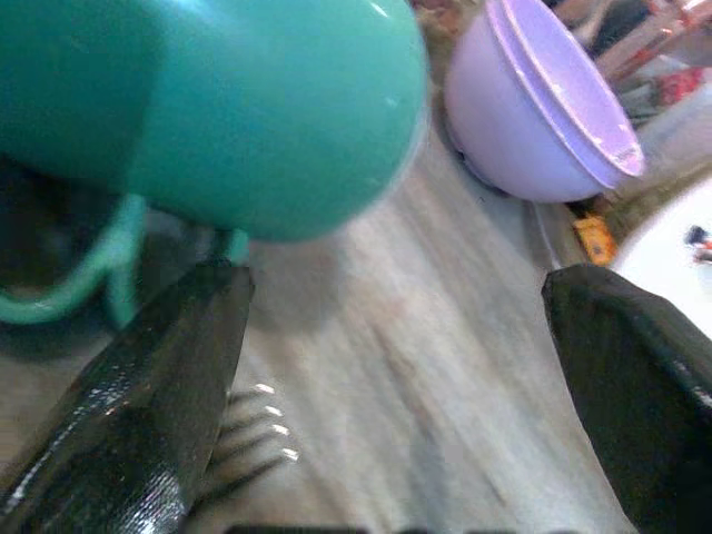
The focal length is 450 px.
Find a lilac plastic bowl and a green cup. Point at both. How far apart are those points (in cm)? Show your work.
Lilac plastic bowl: at (537, 122), depth ~ 23.1 cm
Green cup: at (260, 119), depth ~ 7.9 cm
Offset in the image plane ~ 12.2 cm
Depth offset = 23.1 - 7.9 = 15.2 cm
Straight-line distance = sqrt(offset in the image plane**2 + depth offset**2) = sqrt(12.2**2 + 15.2**2) = 19.5 cm
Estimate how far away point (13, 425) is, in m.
0.081
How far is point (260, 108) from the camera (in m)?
0.078
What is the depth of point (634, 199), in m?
0.421
